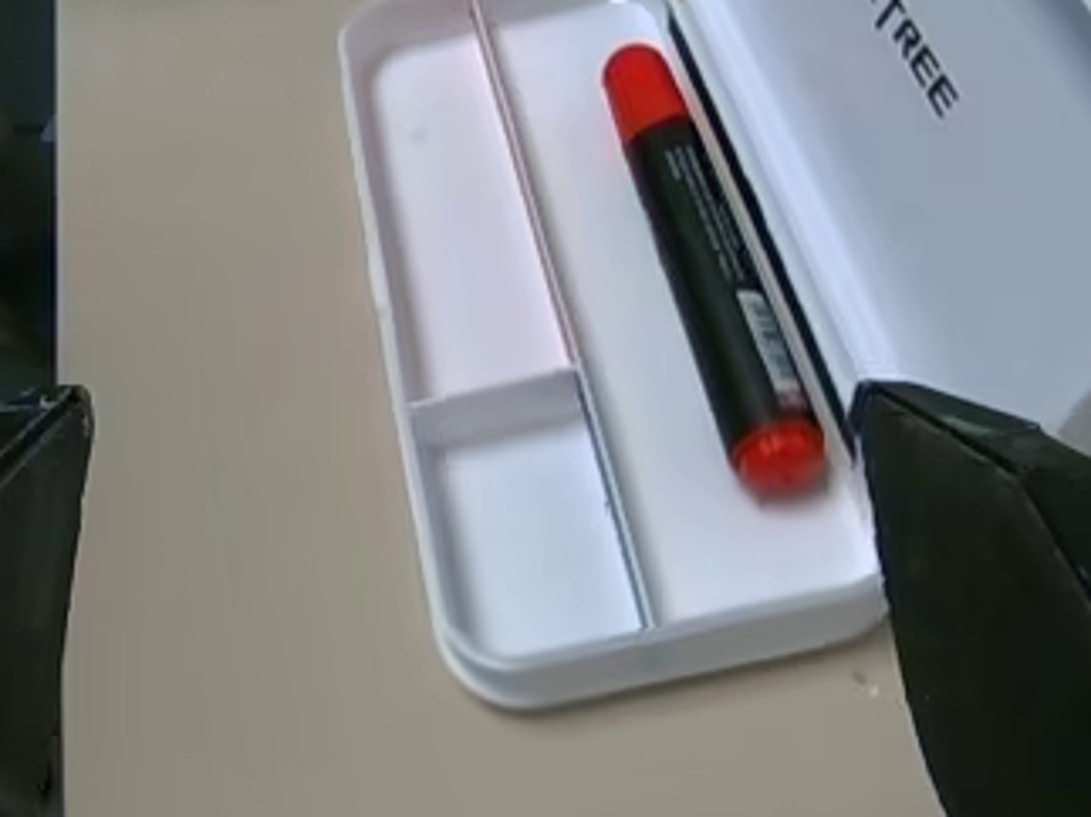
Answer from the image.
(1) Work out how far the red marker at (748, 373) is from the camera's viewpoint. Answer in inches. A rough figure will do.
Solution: 10 in
